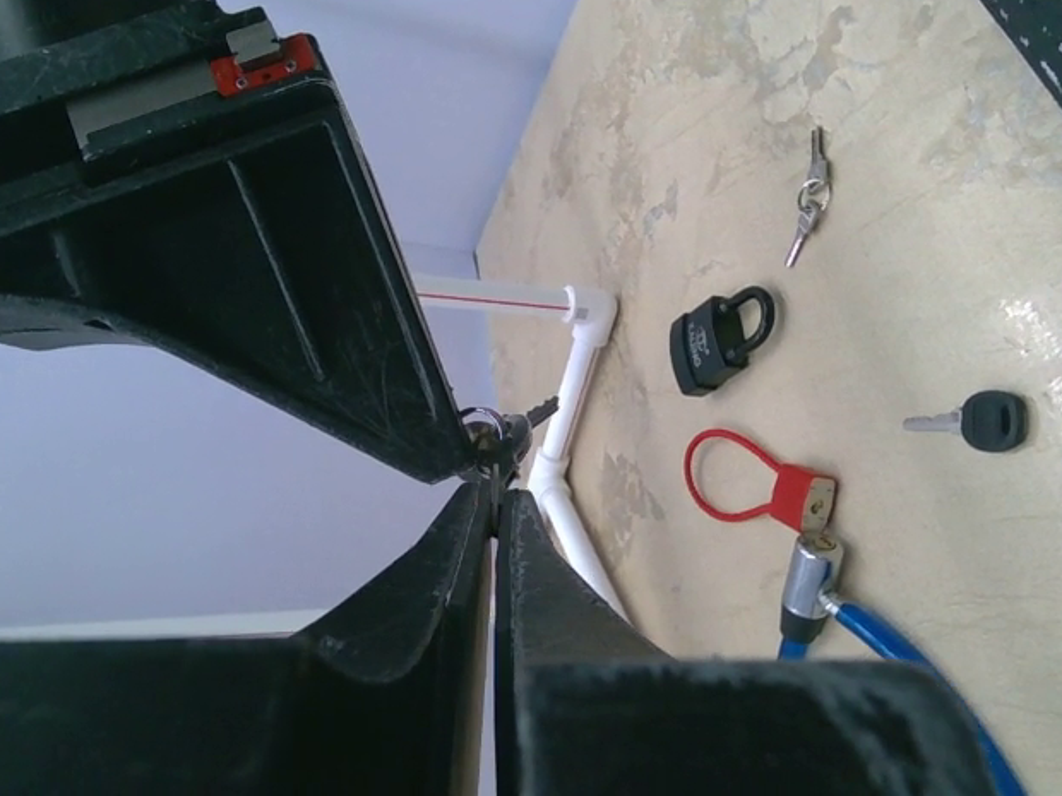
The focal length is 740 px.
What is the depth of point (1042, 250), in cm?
30.4
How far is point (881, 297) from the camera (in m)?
0.38
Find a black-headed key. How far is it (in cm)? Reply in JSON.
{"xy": [987, 420], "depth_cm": 31.5}
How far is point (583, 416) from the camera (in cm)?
71.6
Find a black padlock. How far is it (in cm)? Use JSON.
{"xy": [709, 343], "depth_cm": 48.2}
